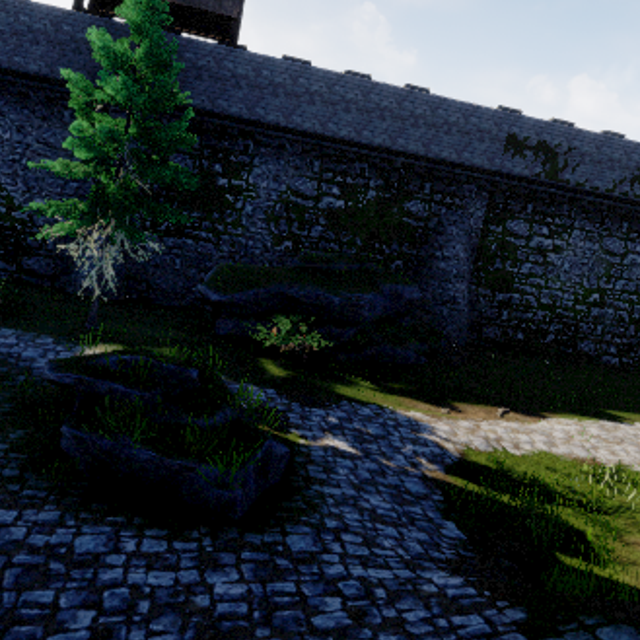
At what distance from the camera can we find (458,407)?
18559 mm

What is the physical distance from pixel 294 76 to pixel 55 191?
10.5 meters

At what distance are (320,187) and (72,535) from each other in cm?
1979

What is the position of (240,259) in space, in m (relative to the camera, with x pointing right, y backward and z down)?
(-3.35, -26.09, -2.63)

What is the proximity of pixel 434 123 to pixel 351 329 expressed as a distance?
413 inches

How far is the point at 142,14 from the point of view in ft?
53.0

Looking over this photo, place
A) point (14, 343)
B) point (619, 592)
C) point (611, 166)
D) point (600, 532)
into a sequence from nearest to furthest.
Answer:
1. point (619, 592)
2. point (600, 532)
3. point (14, 343)
4. point (611, 166)

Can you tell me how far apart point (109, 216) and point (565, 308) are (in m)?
21.7

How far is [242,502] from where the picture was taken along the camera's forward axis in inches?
370

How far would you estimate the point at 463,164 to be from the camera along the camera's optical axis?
26333 millimetres

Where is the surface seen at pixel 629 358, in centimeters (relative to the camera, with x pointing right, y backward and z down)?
(1516, -3076, 178)

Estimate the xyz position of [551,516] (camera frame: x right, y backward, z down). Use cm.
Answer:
(441, -1214, 368)

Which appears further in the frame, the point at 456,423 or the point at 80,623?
the point at 456,423

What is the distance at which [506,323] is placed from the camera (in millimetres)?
29095

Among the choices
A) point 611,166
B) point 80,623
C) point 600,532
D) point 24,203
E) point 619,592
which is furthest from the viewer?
point 611,166

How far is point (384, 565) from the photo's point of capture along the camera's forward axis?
340 inches

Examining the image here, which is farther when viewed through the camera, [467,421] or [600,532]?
[467,421]

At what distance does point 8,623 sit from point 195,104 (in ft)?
67.8

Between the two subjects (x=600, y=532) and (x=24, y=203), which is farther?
(x=24, y=203)

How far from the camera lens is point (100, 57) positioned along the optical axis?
16.6 meters

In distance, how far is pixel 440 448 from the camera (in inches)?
575

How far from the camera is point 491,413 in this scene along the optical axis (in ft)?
61.0

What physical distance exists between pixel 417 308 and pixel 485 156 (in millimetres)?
7178
